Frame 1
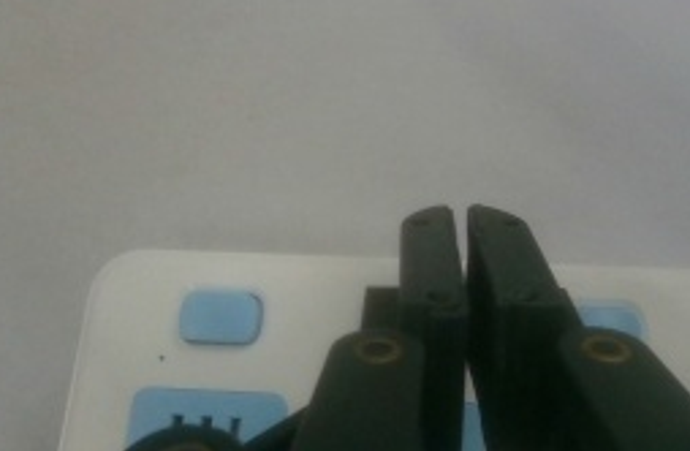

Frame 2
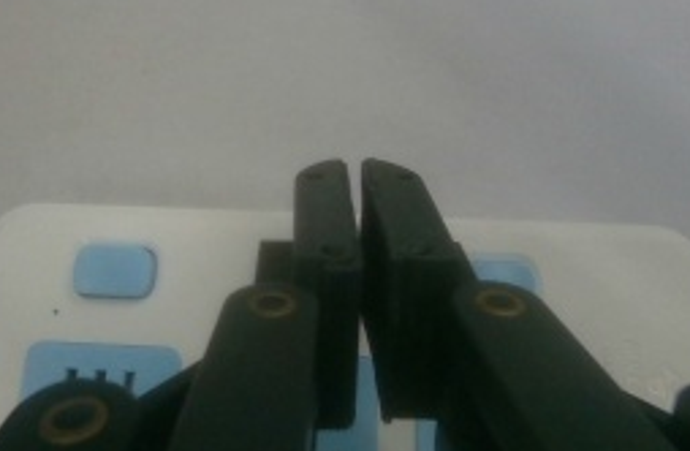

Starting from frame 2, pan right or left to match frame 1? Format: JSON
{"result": "left"}
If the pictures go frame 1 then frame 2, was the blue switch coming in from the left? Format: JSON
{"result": "no"}
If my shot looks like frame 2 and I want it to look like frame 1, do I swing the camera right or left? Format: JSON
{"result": "left"}
